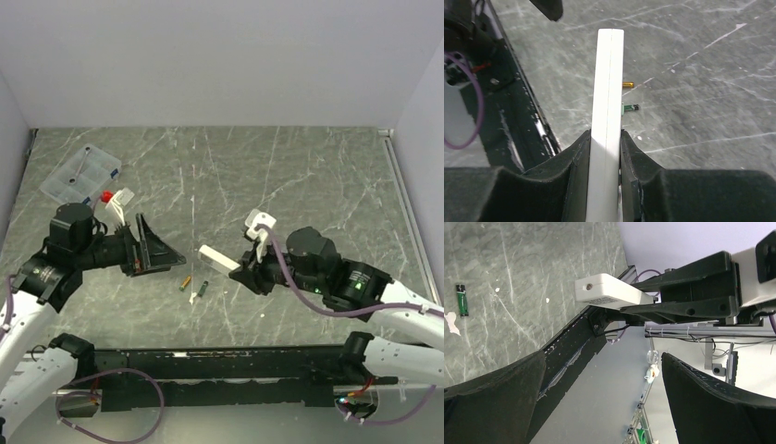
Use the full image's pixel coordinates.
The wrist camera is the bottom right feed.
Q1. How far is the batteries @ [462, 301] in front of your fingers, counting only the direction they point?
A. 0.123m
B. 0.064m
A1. A.

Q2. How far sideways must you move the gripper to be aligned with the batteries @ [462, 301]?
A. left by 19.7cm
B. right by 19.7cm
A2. A.

